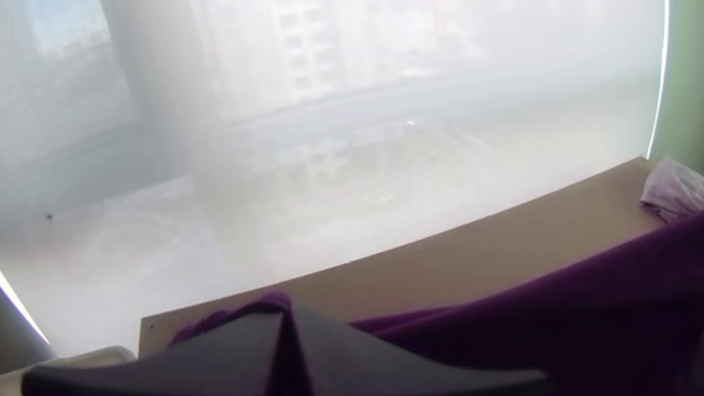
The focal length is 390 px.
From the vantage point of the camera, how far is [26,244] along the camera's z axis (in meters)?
0.60

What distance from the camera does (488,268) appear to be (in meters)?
0.59

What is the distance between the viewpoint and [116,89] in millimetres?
539

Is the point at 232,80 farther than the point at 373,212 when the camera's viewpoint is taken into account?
No

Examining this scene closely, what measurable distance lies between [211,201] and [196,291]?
0.23m

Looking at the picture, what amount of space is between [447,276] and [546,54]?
0.57m

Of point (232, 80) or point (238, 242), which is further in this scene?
point (238, 242)

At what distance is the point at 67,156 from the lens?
55.6 centimetres

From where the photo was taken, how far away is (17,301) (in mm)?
645

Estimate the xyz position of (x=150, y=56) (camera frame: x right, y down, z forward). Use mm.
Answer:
(-320, -238, 537)

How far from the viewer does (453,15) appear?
2.176 feet

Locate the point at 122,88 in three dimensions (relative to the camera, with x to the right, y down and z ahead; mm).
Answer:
(-376, -190, 543)

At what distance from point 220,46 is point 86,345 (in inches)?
31.82

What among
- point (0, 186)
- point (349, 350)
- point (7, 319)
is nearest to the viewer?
point (349, 350)

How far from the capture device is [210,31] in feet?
1.81

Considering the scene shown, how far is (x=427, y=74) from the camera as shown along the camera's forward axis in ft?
2.33

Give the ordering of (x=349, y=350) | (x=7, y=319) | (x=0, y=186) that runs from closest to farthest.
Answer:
(x=349, y=350) < (x=0, y=186) < (x=7, y=319)

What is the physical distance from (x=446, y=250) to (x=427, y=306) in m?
0.13

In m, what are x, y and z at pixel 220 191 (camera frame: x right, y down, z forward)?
(-0.245, -0.014, 0.692)

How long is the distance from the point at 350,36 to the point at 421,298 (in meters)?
0.45

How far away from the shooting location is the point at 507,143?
0.85 meters

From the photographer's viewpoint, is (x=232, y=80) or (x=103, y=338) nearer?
(x=232, y=80)

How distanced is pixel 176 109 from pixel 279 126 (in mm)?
184
